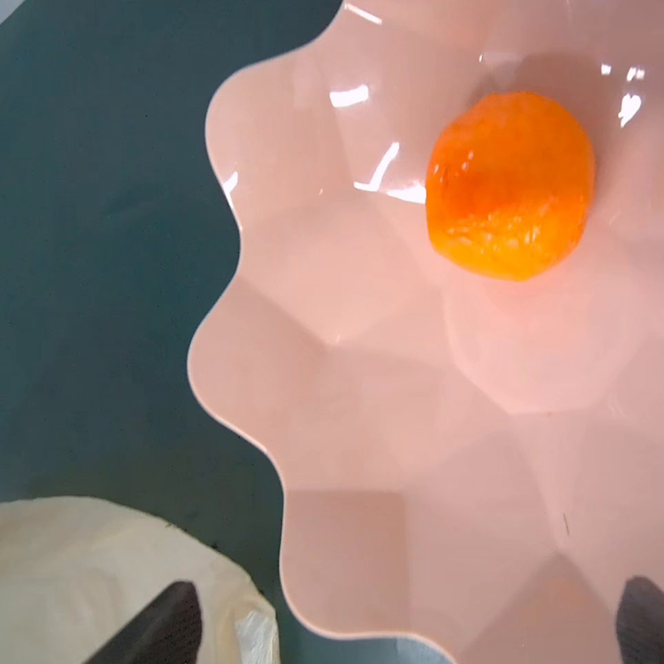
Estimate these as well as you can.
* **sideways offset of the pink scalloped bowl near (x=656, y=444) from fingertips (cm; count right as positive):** 9
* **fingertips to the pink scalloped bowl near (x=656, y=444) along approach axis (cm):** 6
